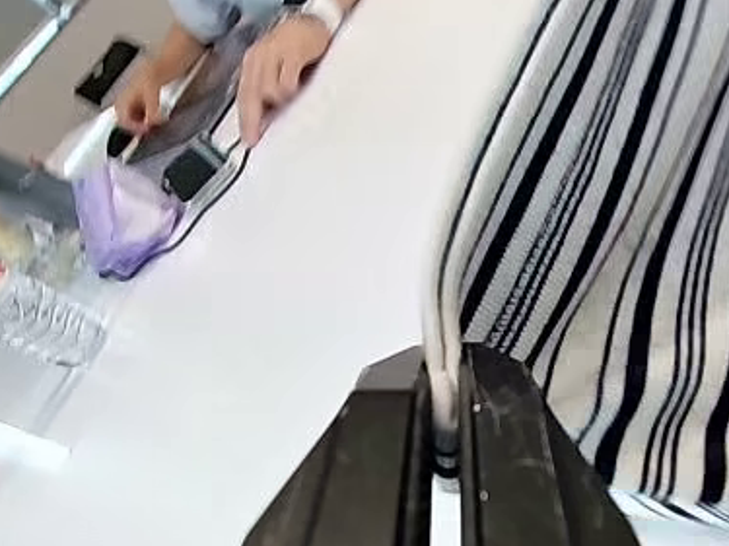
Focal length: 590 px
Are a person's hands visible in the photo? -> Yes, they are
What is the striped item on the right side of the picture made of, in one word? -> Fabric
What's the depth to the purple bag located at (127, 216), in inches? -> Around 27.3 inches.
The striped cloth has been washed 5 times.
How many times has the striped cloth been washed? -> 5 times
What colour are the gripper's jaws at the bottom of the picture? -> Black
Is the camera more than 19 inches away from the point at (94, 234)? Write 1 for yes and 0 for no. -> 1
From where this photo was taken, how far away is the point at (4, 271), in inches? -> Around 22.4 inches.
